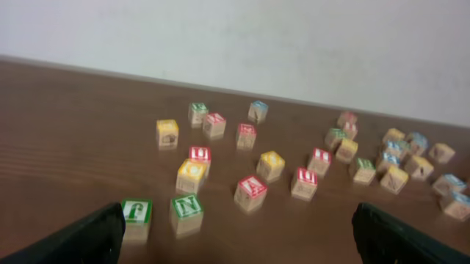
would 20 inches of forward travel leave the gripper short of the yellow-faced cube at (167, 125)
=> no
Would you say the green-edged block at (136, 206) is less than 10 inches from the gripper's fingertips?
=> yes
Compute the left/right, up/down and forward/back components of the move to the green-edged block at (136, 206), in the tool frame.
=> Go 4.1 inches left, 4.2 inches down and 4.7 inches forward.
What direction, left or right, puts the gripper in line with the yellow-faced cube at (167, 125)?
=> Should be left.
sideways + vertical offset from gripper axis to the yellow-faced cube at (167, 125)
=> Aligning the claw with the yellow-faced cube at (167, 125) in the gripper's own frame takes 4.4 inches left and 3.4 inches down.
